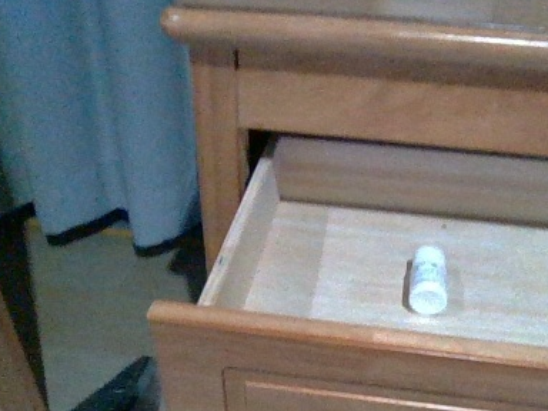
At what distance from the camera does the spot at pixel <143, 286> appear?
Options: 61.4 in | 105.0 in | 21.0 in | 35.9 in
35.9 in
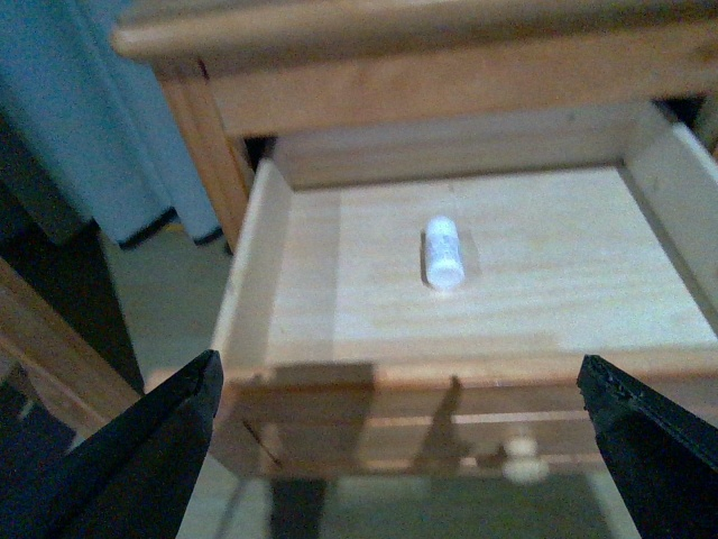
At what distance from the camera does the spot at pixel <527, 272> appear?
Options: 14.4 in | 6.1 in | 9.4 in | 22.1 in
14.4 in
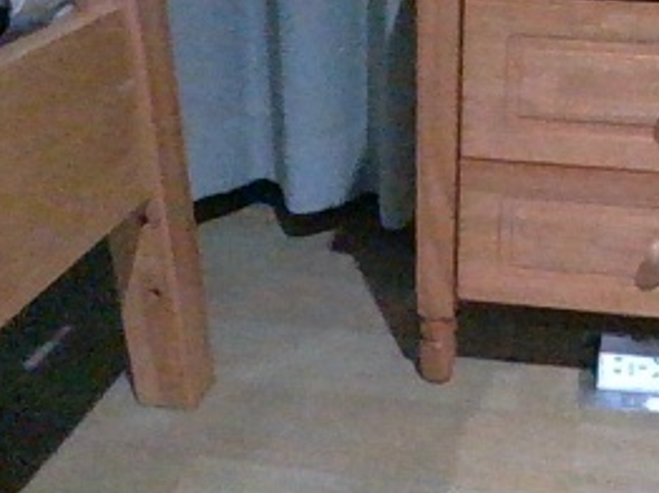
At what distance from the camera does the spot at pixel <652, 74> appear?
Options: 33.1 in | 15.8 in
33.1 in
